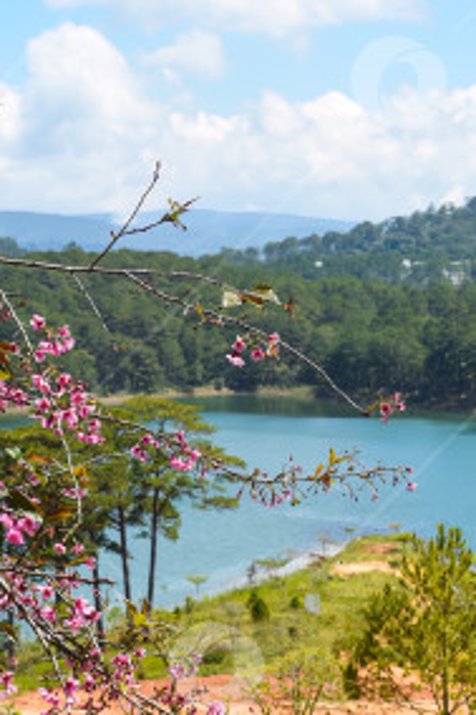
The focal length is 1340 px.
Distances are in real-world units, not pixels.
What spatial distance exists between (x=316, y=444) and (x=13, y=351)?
4954cm

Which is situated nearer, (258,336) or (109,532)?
(258,336)

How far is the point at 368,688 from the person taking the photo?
678 inches

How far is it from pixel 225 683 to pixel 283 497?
68.0 ft

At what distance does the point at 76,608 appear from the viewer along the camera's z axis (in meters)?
3.31

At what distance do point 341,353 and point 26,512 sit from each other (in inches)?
2449

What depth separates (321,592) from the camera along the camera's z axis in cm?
3139

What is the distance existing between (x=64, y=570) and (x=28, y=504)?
227 millimetres

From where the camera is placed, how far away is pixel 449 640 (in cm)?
1555

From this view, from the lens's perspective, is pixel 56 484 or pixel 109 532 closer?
pixel 56 484

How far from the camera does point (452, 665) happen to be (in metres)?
15.7

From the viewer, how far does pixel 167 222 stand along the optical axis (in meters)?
3.07

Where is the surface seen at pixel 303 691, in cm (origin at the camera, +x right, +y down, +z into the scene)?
(96, 498, 1963)

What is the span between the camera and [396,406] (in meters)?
3.98

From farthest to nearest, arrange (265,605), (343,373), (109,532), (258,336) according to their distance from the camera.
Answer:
(343,373) > (109,532) > (265,605) > (258,336)

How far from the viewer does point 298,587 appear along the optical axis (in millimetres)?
32012

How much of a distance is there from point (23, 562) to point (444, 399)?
69970mm

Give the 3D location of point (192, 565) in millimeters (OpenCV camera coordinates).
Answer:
(-1400, 6366, 40901)

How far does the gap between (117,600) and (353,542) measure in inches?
1455

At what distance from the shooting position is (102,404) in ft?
12.5

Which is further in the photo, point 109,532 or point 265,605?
point 109,532

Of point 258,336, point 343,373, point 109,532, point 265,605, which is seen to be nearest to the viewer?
point 258,336

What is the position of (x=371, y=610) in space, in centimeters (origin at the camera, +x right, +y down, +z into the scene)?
(168, 320, 1669)
